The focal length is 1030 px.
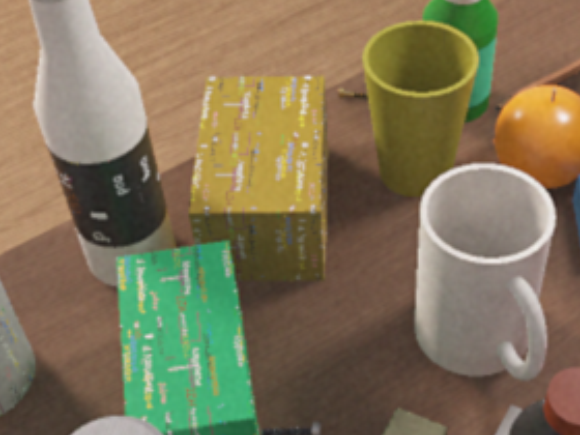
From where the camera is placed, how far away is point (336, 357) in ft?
2.105

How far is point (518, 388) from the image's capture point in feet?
2.025

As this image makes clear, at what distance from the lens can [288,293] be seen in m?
0.678

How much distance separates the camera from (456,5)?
0.712 meters

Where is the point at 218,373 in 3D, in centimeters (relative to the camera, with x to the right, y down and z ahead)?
(-3.8, 8.4, 54.9)

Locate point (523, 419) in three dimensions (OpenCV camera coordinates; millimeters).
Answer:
(110, 95, 475)

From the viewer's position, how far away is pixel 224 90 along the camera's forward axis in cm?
71.3

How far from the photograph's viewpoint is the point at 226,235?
0.653 meters

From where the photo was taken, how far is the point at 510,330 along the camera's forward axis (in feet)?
1.954

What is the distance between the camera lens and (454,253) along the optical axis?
550 millimetres
